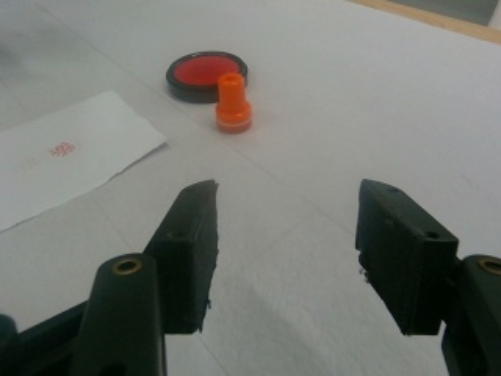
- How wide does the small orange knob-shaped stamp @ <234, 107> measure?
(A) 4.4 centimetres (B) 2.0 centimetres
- B
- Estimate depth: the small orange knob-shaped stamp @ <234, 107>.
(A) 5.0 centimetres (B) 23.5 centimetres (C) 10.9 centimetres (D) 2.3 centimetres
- B
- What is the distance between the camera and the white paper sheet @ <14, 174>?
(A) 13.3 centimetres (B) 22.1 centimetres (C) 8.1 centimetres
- B
